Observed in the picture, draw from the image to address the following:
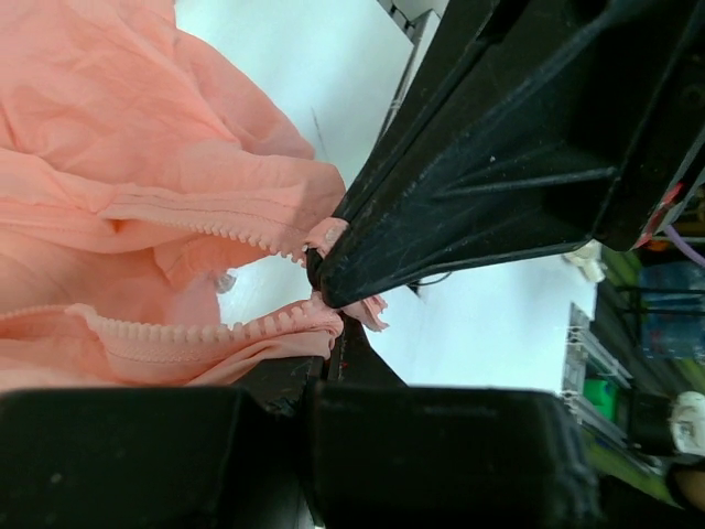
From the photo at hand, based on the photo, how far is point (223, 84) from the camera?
34.9cm

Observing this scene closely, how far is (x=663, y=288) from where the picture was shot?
330.5 centimetres

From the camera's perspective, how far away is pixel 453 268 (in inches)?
4.68

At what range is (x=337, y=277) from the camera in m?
0.103

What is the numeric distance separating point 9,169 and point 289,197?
22.0 cm

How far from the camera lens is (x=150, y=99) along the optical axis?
0.288m

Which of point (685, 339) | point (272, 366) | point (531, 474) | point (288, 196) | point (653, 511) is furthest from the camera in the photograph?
point (685, 339)

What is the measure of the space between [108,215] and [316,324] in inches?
8.60

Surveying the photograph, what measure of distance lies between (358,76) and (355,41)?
4.6 centimetres

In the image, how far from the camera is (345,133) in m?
0.479

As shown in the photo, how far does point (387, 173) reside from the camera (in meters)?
0.102

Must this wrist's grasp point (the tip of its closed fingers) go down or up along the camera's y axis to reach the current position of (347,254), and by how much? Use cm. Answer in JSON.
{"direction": "up", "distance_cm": 2.0}

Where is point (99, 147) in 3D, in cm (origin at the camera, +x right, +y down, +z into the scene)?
(-16.7, -8.0, 28.4)

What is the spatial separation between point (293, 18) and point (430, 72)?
0.424 m

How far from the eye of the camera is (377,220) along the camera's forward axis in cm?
9.9

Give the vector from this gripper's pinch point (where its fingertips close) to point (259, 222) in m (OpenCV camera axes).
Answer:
(-0.026, -0.033, 0.001)

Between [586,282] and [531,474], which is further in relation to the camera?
[586,282]

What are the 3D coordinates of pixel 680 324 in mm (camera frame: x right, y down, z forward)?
(2481, 424, 3238)

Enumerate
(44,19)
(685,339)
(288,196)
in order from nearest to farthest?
(288,196), (44,19), (685,339)

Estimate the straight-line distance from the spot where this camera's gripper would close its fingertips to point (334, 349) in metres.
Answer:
0.046

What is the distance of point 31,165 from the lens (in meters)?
0.266

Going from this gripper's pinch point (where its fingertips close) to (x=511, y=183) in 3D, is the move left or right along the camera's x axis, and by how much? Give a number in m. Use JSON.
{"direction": "right", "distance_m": 0.045}

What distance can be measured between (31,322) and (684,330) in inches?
158.22

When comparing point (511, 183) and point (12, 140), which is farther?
point (12, 140)

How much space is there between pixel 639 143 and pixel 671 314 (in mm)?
3996

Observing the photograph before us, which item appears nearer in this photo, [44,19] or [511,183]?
[511,183]

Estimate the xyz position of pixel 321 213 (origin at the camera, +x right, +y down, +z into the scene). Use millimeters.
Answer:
(-11, -19, 151)
